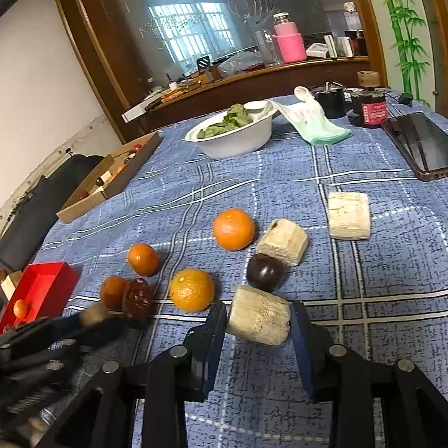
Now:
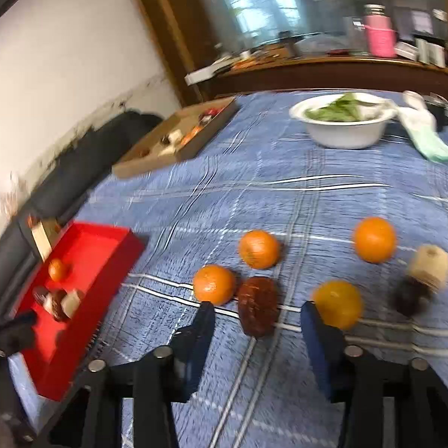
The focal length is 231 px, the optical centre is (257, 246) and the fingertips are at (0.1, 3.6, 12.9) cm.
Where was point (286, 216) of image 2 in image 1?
[174, 228]
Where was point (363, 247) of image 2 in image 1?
[221, 238]
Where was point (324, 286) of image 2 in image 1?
[176, 275]
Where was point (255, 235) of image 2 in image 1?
[136, 247]
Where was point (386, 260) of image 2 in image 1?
[249, 246]
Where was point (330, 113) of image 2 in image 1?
[215, 129]
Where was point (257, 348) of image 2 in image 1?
[143, 338]
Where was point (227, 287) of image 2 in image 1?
[120, 292]
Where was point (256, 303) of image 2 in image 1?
[128, 301]
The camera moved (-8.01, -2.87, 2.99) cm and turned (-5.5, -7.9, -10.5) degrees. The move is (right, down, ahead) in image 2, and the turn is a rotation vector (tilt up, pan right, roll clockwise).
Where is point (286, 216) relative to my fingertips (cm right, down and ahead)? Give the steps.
In image 1: (174, 228)
Lens distortion: too large to triangulate
Depth ≈ 22.1 cm
Right of the camera = (x - centre x) * depth / focal length = (286 - 257) * 22.1 / 231 = 2.8 cm
Down from the camera = (y - centre y) * depth / focal length = (216 - 246) * 22.1 / 231 = -2.9 cm
Offset = (right, down, depth) - fingertips = (2.8, -2.9, 22.1) - (0.1, 3.6, 12.9) = (2.7, -6.5, 9.2) cm
Between the fingers? no
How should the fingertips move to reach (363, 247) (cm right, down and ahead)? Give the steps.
In image 1: (221, 238)
Lens distortion: too large to triangulate
Depth ≈ 15.6 cm
Right of the camera ≈ 7.8 cm
Down from the camera ≈ 0.1 cm
Offset = (right, down, depth) - fingertips = (7.8, 0.1, 15.6) - (0.1, 3.6, 12.9) = (7.7, -3.5, 2.7) cm
Between the fingers? no
